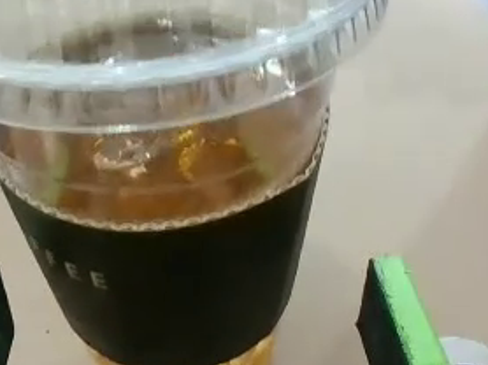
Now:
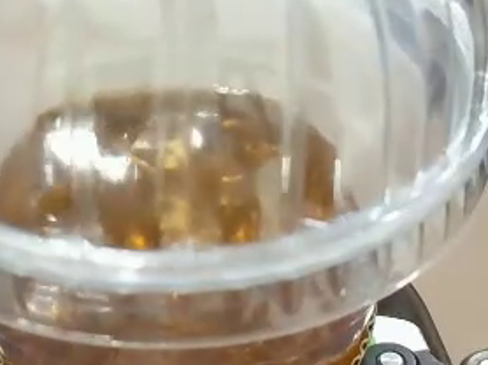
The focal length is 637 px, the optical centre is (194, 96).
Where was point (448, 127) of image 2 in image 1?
moved
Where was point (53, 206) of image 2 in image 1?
moved
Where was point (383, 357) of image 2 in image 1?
on the gripper
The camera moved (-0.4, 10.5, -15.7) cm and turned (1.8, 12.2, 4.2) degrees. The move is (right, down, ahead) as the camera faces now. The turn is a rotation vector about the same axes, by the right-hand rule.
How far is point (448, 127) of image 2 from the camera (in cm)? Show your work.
Same point in image 1: it moved, so can't triangulate
Depth by eye: about 7.8 cm
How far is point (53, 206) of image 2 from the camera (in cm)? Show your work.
Same point in image 1: it moved, so can't triangulate
Depth by eye: about 7.2 cm
